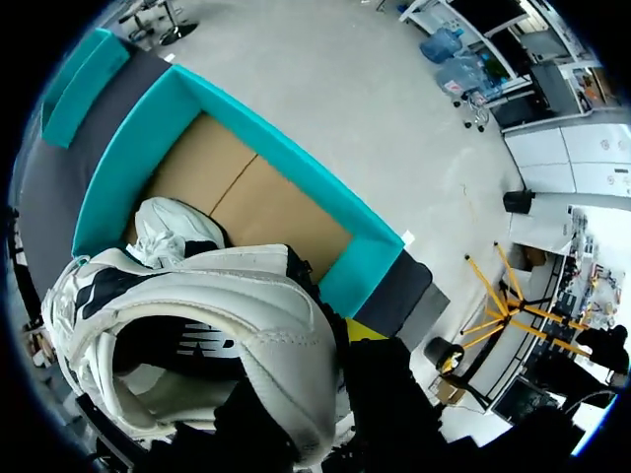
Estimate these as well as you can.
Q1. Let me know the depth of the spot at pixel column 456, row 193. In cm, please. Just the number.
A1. 135.1

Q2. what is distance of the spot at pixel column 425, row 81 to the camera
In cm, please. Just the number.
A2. 117.7

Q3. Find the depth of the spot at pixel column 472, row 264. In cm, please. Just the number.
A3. 138.5

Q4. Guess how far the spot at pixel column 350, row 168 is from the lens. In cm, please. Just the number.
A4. 113.1

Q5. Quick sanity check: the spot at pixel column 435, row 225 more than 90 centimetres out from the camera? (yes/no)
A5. yes

